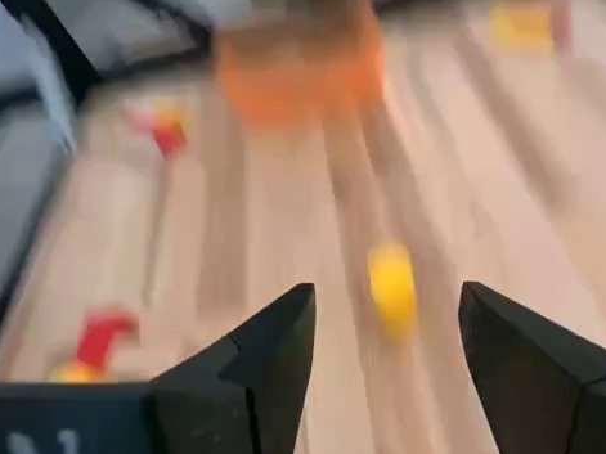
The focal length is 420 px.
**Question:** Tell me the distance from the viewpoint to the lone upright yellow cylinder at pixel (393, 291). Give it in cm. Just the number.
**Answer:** 27.2

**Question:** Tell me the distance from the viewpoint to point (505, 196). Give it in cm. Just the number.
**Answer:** 35.0

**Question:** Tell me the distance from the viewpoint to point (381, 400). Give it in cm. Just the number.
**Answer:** 27.9

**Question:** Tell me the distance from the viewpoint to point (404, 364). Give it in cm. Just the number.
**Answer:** 28.9

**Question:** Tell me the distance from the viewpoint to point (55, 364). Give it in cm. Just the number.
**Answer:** 37.2

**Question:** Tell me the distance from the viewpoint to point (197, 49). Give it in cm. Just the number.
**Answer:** 62.2

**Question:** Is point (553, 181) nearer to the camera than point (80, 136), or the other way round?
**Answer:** point (553, 181)

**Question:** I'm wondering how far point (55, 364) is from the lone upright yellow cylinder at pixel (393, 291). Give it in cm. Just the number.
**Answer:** 29.4

